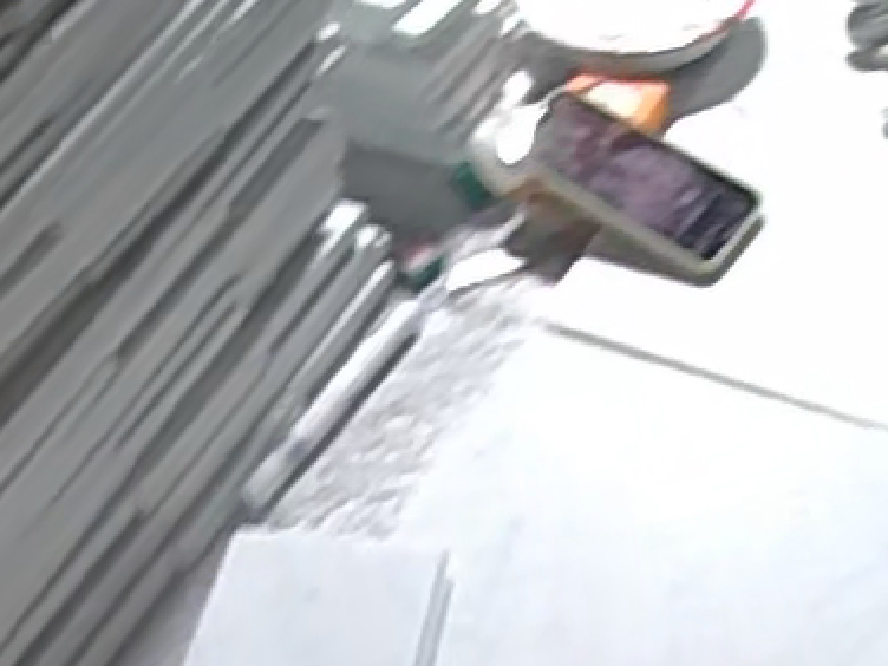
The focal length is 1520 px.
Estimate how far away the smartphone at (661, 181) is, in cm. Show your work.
Opposite edges: (536, 132), (753, 241)
True size across the line of sight ≈ 14.2 cm
Size in pixels = √((753 − 536)² + (241 − 132)²) = 243 px
Depth = focal length × true size ÷ size in pixels = 1520 × 14.2 ÷ 243 = 88.8 cm
